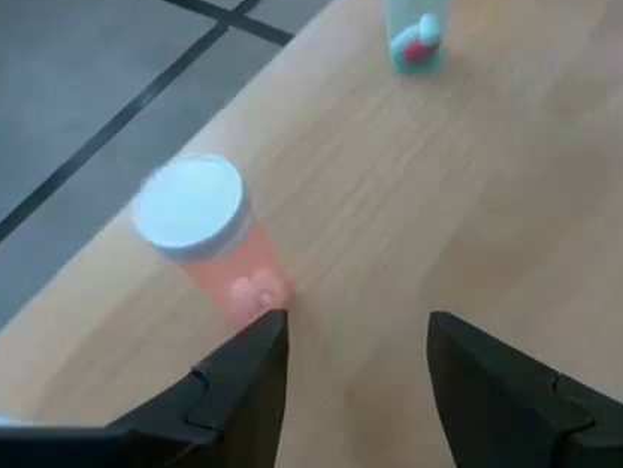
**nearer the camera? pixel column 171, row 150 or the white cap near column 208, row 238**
The white cap near column 208, row 238 is closer to the camera.

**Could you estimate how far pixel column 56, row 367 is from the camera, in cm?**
Its depth is about 16.2 centimeters.

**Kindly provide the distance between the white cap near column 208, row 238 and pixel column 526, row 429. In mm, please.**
70 millimeters or so.

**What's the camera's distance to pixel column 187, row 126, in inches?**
Somewhere near 64.4 inches.

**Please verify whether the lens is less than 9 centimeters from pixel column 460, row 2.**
No

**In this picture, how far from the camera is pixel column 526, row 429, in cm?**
Somewhere near 6.6 centimeters.

